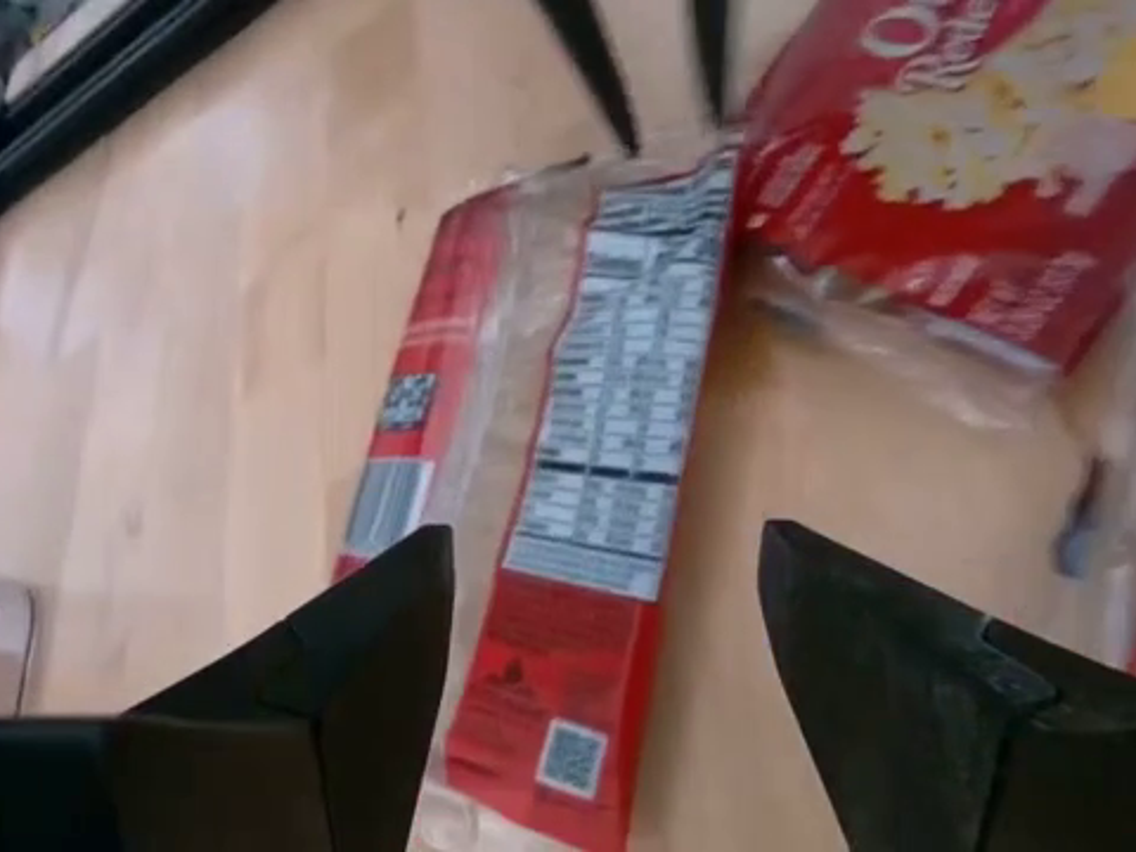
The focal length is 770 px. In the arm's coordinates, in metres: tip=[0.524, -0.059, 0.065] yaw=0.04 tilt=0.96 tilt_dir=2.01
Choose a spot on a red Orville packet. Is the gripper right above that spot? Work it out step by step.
Red Orville packet: pixel (995, 138)
Spot straight below the gripper: (742, 655)
Offset right in the image ~ 0.072 m
Offset up in the image ~ 0.092 m
Image right, in the arm's axes = (cos(yaw), sin(yaw)) = (cos(0.04), sin(0.04)) = (0.999, 0.040)
Image up, in the arm's axes = (-sin(yaw), cos(yaw)) = (-0.040, 0.999)
Move = offset right * image right + offset up * image up = 0.072 * (0.999, 0.040) + 0.092 * (-0.040, 0.999) = (0.068, 0.095) m
New position = tip + move = (0.524, -0.059) + (0.068, 0.095) = (0.592, 0.036) m
Distance to move = sqrt(0.068**2 + 0.095**2) = 0.117 m
Lined up (within 0.02 m)? 0.117 >= 0.02, so no
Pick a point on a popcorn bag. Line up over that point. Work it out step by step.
Popcorn bag: pixel (531, 434)
Spot straight below the gripper: (742, 655)
Offset right in the image ~ -0.042 m
Offset up in the image ~ 0.057 m
Image right, in the arm's axes = (cos(yaw), sin(yaw)) = (cos(0.04), sin(0.04)) = (0.999, 0.040)
Image up, in the arm's axes = (-sin(yaw), cos(yaw)) = (-0.040, 0.999)
Move = offset right * image right + offset up * image up = -0.042 * (0.999, 0.040) + 0.057 * (-0.040, 0.999) = (-0.044, 0.055) m
New position = tip + move = (0.524, -0.059) + (-0.044, 0.055) = (0.480, -0.004) m
Distance to move = sqrt((-0.044)**2 + 0.055**2) = 0.070 m
Already lined up (within 0.02 m)? 0.070 >= 0.02, so no
